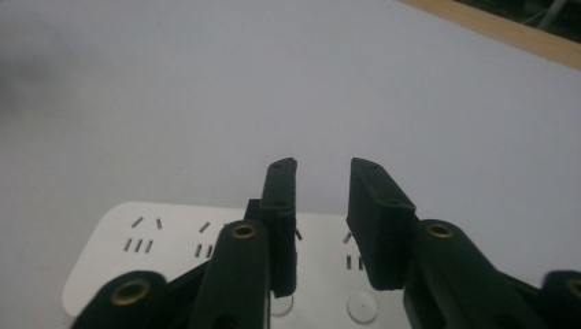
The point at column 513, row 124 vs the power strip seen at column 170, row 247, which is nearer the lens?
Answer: power strip seen at column 170, row 247
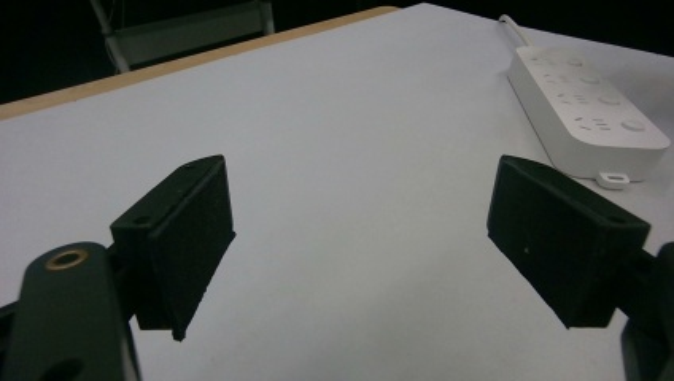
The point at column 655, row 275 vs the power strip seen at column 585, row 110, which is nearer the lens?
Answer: point at column 655, row 275
